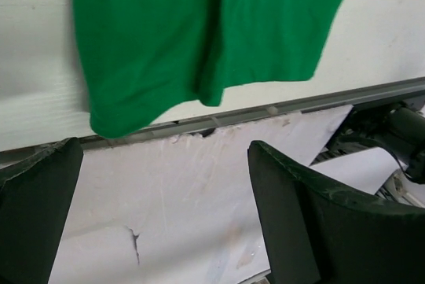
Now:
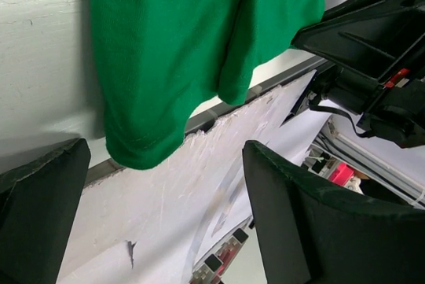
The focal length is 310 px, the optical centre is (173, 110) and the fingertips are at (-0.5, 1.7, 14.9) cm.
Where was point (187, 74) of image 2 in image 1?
[166, 72]
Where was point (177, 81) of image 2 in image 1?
[154, 75]
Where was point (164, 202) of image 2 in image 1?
[165, 199]
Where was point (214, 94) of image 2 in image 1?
[196, 96]
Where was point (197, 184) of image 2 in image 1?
[204, 193]
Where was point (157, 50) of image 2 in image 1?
[131, 45]
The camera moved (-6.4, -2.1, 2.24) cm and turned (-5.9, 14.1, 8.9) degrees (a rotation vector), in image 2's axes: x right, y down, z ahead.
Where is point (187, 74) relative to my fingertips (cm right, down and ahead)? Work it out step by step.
In image 1: (166, 72)
Lens distortion: small
Corrected for the turn = (166, 72) rotated by (5.9, -14.1, -8.9) degrees = (78, 45)
Shift in x = 78 - 187 = -109 px
Pixels from centre = 78 - 173 = -95 px
Depth = (focal length · move right - pixels from centre · move ahead) / shift = (310 · (-6.4) - (-95) · 2.24) / (-109) = (-1984 - (-212.8)) / (-109) = -1771.2 / (-109) = 16.2 cm
Right of the camera = (x - centre x) · depth / focal length = (187 - 173) · 16.2 / 310 = 0.7 cm
Down from the camera = (y - centre y) · depth / focal length = (74 - 110) · 16.2 / 310 = -1.9 cm
Offset = (right, down, depth) - fingertips = (0.7, -1.9, 16.2) - (-0.5, 1.7, 14.9) = (1.2, -3.6, 1.3) cm
Between the fingers? no
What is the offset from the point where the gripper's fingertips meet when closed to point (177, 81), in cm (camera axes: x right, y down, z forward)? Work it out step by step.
In image 1: (154, 75)
Lens distortion: small
Corrected for the turn = (154, 75) rotated by (5.9, -14.1, -8.9) degrees = (66, 49)
Shift in x = 66 - 177 = -111 px
Pixels from centre = 66 - 173 = -107 px
Depth = (focal length · move right - pixels from centre · move ahead) / shift = (310 · (-6.4) - (-107) · 2.24) / (-111) = (-1984 - (-239.68)) / (-111) = -1744.32 / (-111) = 15.7 cm
Right of the camera = (x - centre x) · depth / focal length = (177 - 173) · 15.7 / 310 = 0.2 cm
Down from the camera = (y - centre y) · depth / focal length = (81 - 110) · 15.7 / 310 = -1.5 cm
Offset = (right, down, depth) - fingertips = (0.2, -1.5, 15.7) - (-0.5, 1.7, 14.9) = (0.7, -3.2, 0.8) cm
Between the fingers? no
